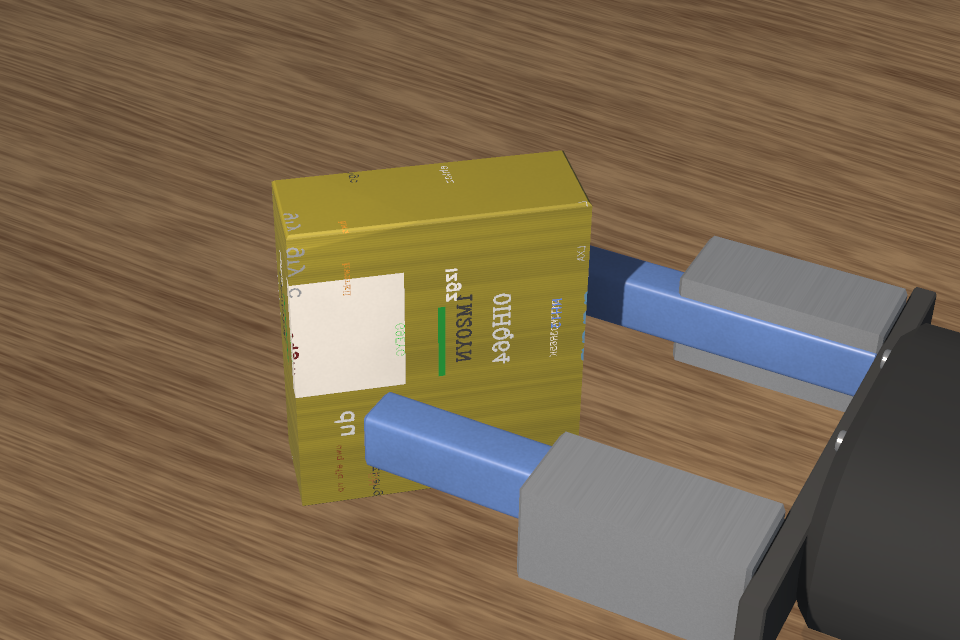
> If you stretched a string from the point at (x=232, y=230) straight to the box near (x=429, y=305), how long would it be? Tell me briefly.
Around 1.57m.
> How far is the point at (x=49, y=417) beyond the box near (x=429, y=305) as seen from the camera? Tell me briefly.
1.39m, approximately.
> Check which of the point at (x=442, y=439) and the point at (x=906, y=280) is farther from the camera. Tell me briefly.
Farther: the point at (x=906, y=280)
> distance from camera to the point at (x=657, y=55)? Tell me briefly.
About 2.12m from the camera.
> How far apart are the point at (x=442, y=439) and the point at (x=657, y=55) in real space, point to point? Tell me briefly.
Approximately 1.77m.
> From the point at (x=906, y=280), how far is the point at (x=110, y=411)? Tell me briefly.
approx 0.87m
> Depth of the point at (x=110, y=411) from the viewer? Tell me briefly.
Around 1.82m.
